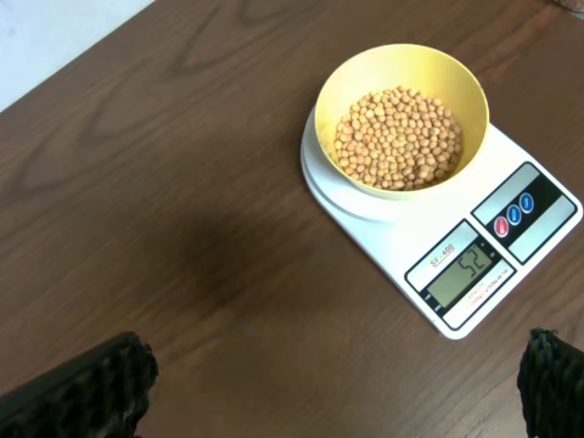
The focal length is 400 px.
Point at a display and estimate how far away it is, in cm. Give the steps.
Pixel: (462, 273)
Endpoints: (436, 298), (483, 252)
Size in pixels = √((483 − 436)² + (298 − 252)²) = 66 px
Physical size ≈ 5.1 cm
Distance = focal length × physical size / size in pixels = 400 × 5.1 / 66 = 30.9 cm
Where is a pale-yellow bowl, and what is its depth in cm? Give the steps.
Pixel: (414, 66)
Endpoints: (339, 67), (462, 170)
Size in pixels = √((462 − 339)² + (170 − 67)²) = 160 px
Physical size ≈ 11.9 cm
Distance = focal length × physical size / size in pixels = 400 × 11.9 / 160 = 29.8 cm
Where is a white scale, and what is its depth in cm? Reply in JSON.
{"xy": [456, 243], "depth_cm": 30.2}
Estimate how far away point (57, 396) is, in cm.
6.6
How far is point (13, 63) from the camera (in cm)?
39.3
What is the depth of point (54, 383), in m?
0.067
